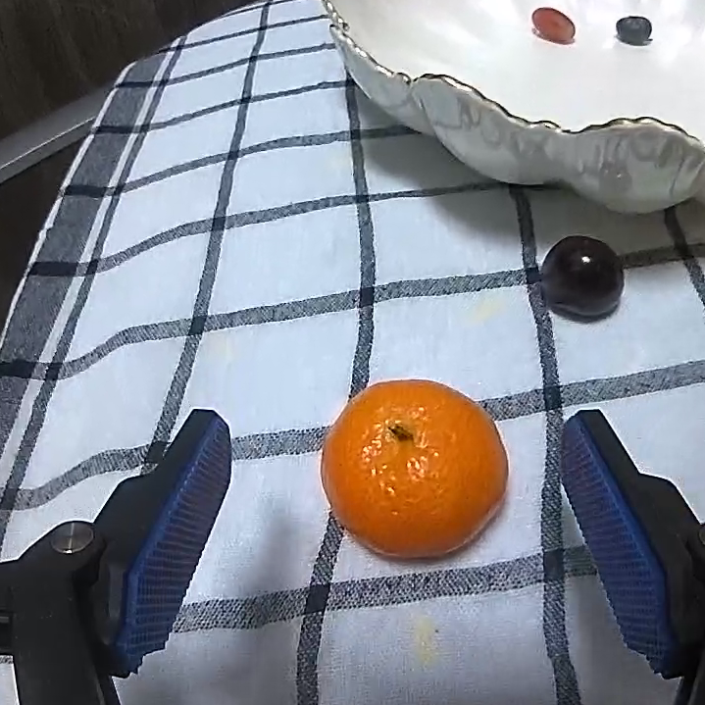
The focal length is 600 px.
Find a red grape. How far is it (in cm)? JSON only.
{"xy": [555, 24], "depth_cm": 32.3}
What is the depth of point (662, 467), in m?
0.153
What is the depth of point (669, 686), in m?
0.108
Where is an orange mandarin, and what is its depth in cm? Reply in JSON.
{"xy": [415, 465], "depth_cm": 13.0}
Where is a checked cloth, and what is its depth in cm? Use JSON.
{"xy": [257, 284], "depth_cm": 22.0}
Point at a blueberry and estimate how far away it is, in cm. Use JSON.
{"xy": [631, 31], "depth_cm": 31.8}
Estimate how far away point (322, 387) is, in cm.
18.6
